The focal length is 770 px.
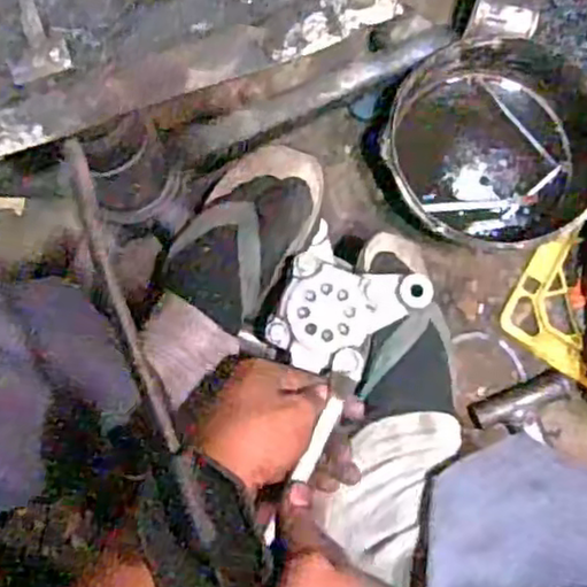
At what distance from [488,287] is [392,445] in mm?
236

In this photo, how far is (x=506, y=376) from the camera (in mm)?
728

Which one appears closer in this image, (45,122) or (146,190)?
(45,122)

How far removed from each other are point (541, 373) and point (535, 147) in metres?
0.211

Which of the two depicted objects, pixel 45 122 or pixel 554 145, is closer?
pixel 45 122

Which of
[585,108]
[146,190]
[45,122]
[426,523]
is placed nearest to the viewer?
[45,122]

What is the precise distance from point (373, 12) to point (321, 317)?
0.266 m

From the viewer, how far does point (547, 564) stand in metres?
0.486

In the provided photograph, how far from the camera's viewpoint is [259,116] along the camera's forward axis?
2.178ft

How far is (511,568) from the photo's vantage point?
488mm

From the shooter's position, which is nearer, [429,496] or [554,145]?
[429,496]

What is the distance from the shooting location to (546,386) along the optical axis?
2.389 feet

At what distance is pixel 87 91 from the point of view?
309mm

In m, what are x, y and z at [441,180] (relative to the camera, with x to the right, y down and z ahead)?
(0.141, -0.108, 0.730)

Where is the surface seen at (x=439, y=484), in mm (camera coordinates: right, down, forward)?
(96, 124, 528)

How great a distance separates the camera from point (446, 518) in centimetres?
51.1

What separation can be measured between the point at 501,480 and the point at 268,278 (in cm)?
21.1

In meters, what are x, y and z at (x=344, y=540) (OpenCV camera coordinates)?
(0.037, 0.178, 0.586)

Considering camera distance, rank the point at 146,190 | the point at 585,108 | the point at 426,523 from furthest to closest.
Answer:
the point at 585,108 > the point at 146,190 > the point at 426,523

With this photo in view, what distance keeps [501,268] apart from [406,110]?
0.175m

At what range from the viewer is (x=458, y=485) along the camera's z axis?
52.6cm

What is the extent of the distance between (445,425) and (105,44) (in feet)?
1.203

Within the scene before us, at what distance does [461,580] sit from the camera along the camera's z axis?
48.9cm
